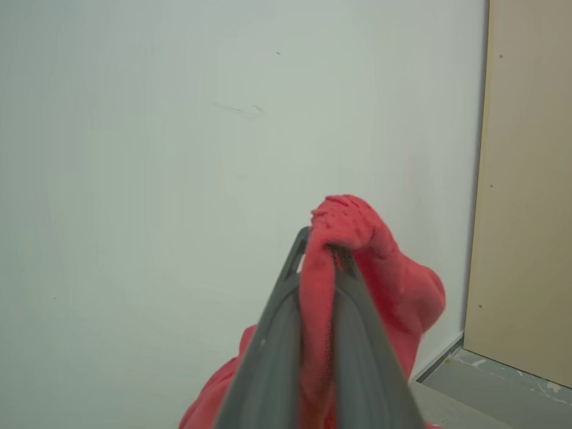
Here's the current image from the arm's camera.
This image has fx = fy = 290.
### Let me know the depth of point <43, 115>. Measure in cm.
Estimated at 36.6 centimetres.

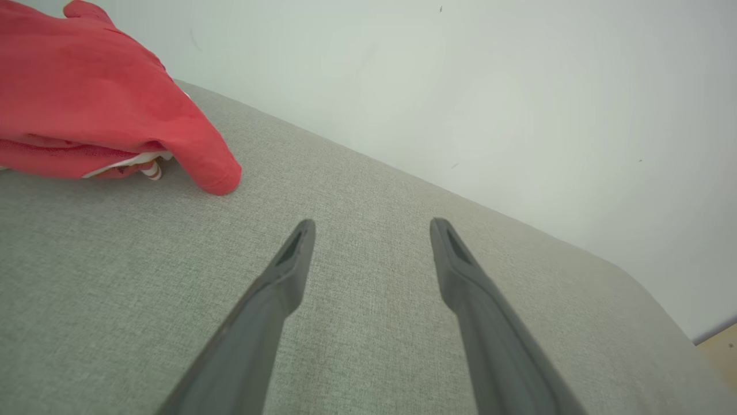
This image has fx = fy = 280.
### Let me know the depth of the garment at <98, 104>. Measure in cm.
Estimated at 17.4 centimetres.

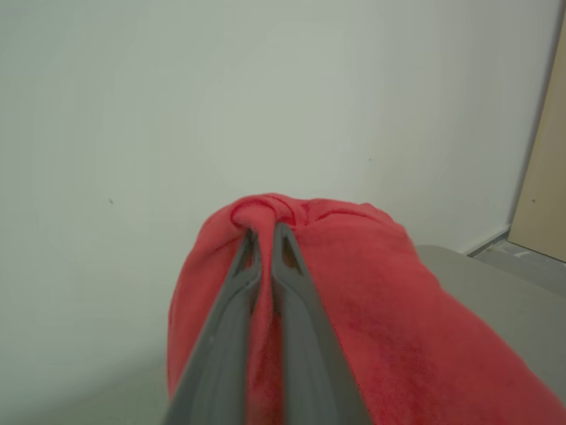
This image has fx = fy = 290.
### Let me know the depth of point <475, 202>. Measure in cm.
Estimated at 105.9 centimetres.

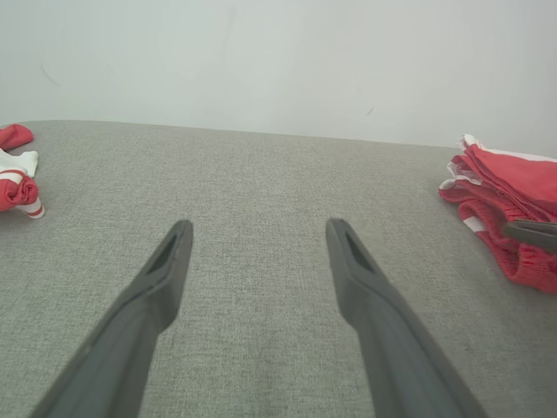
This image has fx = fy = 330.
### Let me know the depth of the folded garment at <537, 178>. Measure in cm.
Estimated at 30.0 centimetres.

